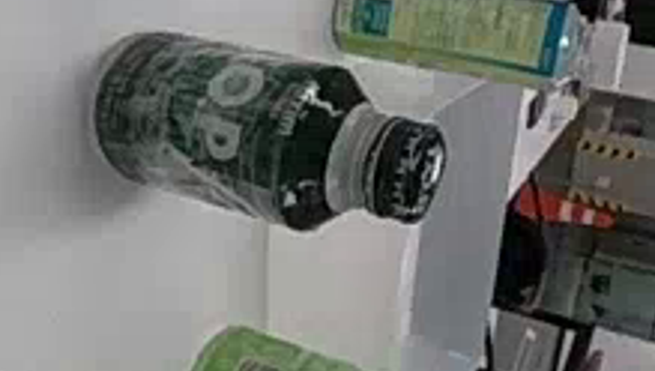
From the lens, pixel (121, 285) is about 30.8 cm away.
Measured from the camera, the farther of pixel (318, 192) and pixel (581, 303) is pixel (581, 303).
The real-world distance between pixel (109, 76) and pixel (399, 73) is approximately 22.1 cm.
